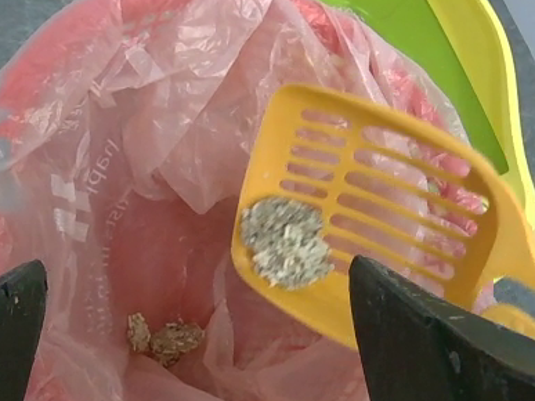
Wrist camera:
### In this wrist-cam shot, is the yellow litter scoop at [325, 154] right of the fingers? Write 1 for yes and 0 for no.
1

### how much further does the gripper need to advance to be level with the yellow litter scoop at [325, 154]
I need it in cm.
8.6 cm

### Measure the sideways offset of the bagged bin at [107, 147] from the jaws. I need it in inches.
Left: 2.0 in

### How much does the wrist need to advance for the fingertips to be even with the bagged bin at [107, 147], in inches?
5.7 in

